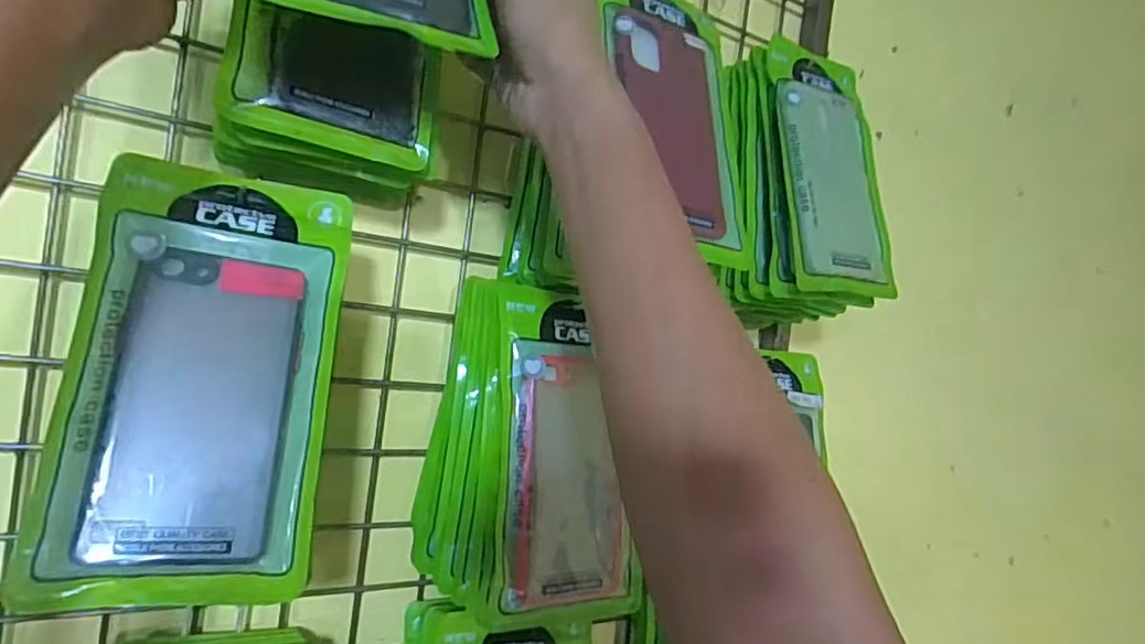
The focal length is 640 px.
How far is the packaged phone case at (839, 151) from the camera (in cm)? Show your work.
Opposite edges: (803, 49), (844, 293)
Actual span ≈ 20.3 cm
Span in pixels = √((844 - 803)² + (293 - 49)²) = 247 px
Depth = focal length × actual span / span in pixels = 640 × 20.3 / 247 = 52.6 cm
